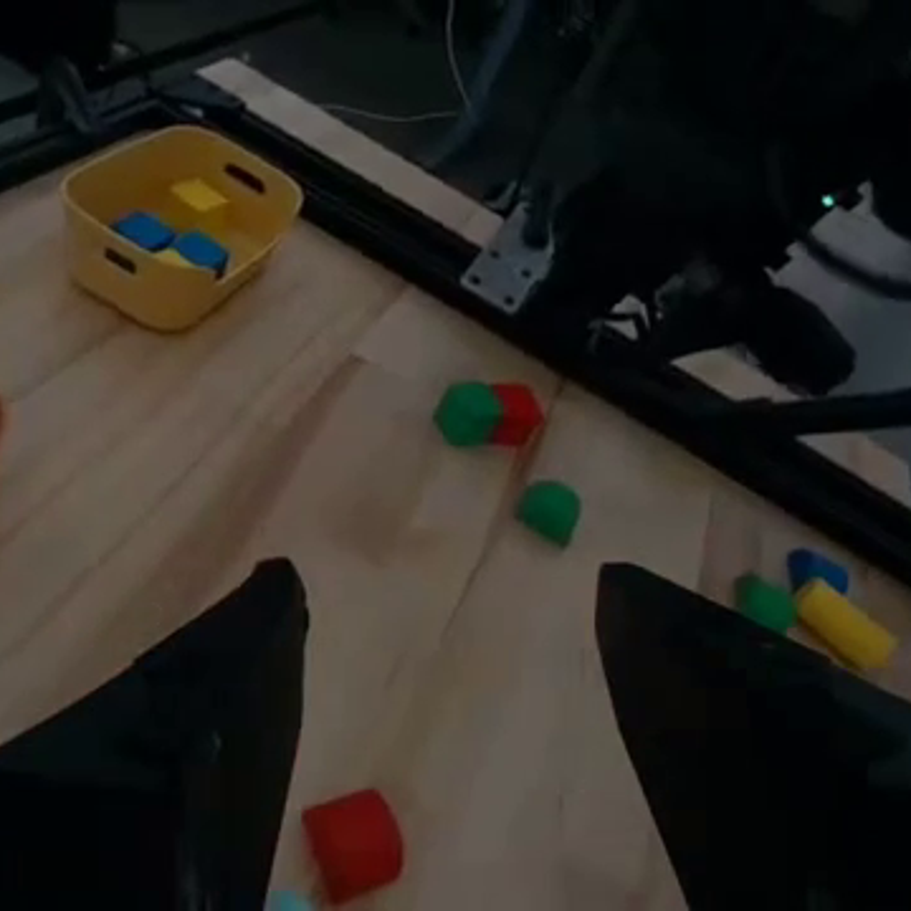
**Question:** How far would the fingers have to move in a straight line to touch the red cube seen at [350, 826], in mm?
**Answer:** Around 255 mm to the red cube seen at [350, 826].

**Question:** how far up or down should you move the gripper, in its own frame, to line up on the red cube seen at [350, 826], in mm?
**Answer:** The up/down offset of the red cube seen at [350, 826] from the tool axis, in the end effector's frame, is 194 mm down.

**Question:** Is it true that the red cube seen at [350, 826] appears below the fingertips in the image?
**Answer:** Yes.

